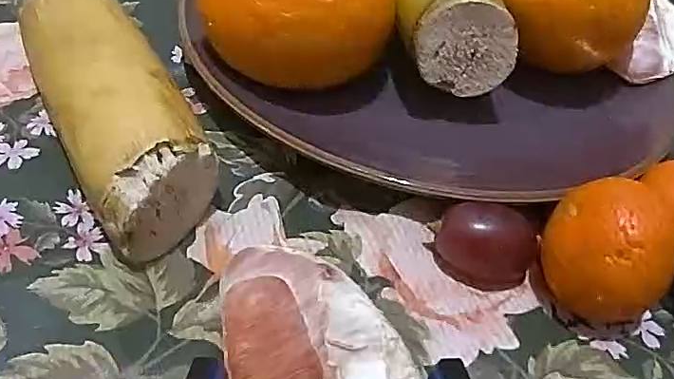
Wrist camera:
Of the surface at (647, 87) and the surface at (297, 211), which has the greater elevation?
the surface at (647, 87)
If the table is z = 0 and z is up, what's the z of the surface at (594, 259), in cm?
around 2.8 centimeters
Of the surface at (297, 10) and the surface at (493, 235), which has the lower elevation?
the surface at (493, 235)
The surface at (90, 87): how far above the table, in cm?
around 2.5 centimeters
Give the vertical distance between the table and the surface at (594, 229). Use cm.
around 3.1 centimeters
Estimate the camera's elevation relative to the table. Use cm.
around 11.9 centimeters
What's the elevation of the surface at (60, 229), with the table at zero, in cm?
around 0.0 centimeters
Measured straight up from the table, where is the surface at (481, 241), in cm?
around 1.6 centimeters
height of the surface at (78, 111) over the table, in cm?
around 2.2 centimeters
